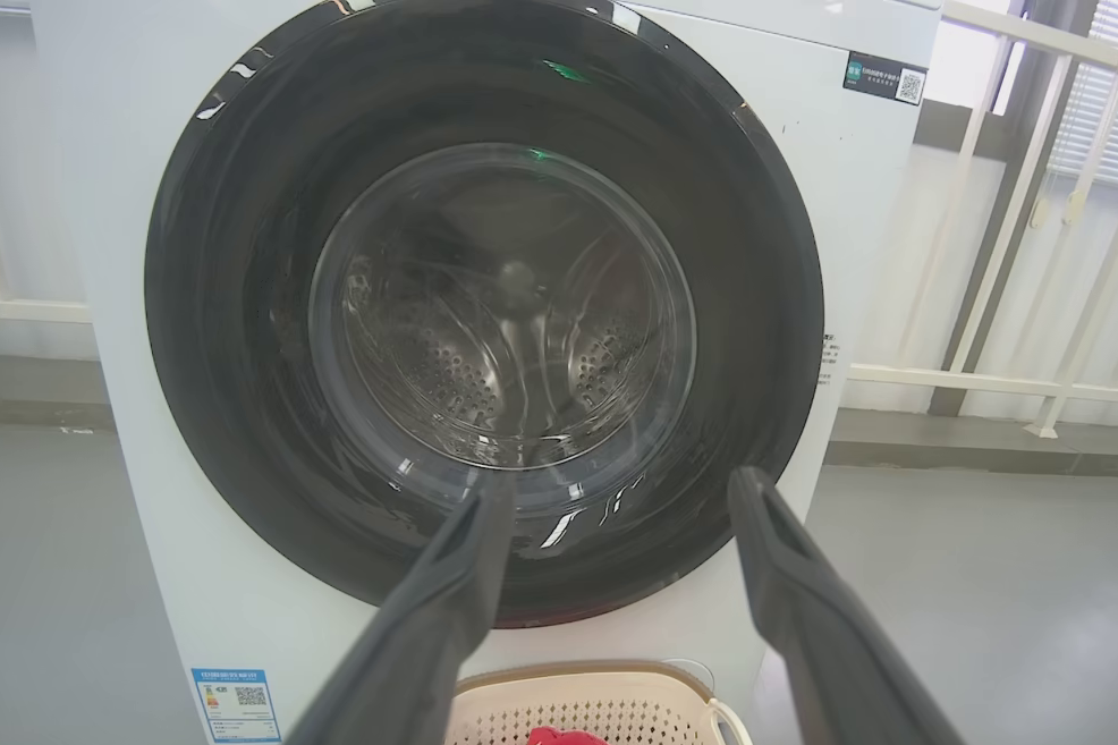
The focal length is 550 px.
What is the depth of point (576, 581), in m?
0.478
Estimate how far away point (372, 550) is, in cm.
44.3
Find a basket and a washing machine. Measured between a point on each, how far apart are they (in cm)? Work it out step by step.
Basket: pixel (637, 704), depth: about 56.3 cm
Washing machine: pixel (476, 228), depth: about 43.0 cm
Offset across the image: about 46.7 cm
Depth offset = 56.3 - 43.0 = 13.3 cm
Total distance = sqrt(offset across the image^2 + depth offset^2) = sqrt(46.7^2 + 13.3^2) = 48.6 cm
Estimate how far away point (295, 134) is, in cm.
32.4
